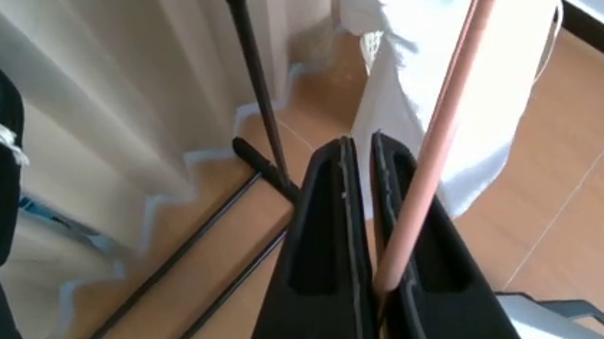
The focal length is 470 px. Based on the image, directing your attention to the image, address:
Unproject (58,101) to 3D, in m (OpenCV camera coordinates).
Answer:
(-0.371, -0.104, 0.730)

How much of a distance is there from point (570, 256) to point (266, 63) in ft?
2.989

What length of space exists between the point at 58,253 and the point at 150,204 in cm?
29.5

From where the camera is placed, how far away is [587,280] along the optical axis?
1.136 meters

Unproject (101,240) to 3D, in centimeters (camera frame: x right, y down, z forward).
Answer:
(-46.2, 16.5, 109.8)

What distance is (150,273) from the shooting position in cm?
121.1

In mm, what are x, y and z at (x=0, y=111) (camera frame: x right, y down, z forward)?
(-314, -61, 501)

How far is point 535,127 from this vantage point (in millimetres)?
1297

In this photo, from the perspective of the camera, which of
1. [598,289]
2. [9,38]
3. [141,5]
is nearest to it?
[9,38]

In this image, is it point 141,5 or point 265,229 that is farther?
point 265,229

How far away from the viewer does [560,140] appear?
1280 mm

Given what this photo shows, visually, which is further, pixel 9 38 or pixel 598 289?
pixel 598 289

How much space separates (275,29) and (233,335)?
728 mm

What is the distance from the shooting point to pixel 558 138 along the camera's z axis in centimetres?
128.1

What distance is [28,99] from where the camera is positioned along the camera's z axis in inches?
27.61

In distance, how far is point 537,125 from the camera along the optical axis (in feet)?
4.261

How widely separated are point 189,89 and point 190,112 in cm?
8.8

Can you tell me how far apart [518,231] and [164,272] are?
0.920 m

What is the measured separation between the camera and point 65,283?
1.117 m

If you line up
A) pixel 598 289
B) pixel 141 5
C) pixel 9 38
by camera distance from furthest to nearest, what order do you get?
pixel 598 289 → pixel 141 5 → pixel 9 38

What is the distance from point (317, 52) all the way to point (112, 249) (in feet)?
2.434

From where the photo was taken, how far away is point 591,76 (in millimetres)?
1342

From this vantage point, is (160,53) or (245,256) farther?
(245,256)
